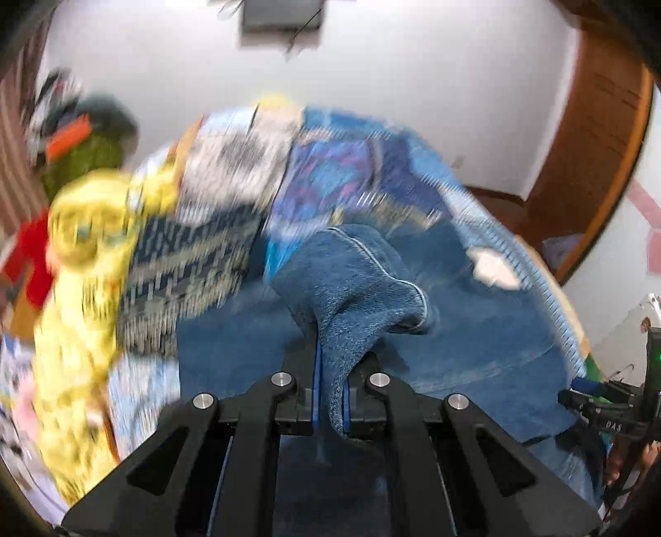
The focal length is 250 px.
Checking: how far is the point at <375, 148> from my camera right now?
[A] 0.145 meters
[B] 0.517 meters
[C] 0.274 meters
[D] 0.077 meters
B

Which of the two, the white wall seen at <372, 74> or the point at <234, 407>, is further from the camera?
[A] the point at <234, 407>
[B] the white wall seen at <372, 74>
B

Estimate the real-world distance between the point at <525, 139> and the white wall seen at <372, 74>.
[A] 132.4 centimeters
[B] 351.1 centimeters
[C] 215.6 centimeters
A

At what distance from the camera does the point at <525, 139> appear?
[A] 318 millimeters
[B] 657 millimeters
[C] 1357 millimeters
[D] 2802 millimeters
C

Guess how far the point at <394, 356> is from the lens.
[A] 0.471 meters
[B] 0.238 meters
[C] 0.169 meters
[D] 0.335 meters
B

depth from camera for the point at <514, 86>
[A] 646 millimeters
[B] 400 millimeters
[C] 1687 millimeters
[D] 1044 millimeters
D

